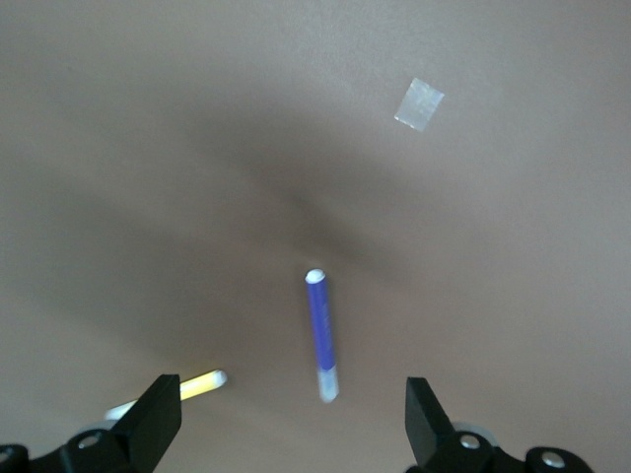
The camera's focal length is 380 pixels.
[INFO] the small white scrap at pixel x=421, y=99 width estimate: 2.3 cm.
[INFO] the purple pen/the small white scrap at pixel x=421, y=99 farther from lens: The purple pen.
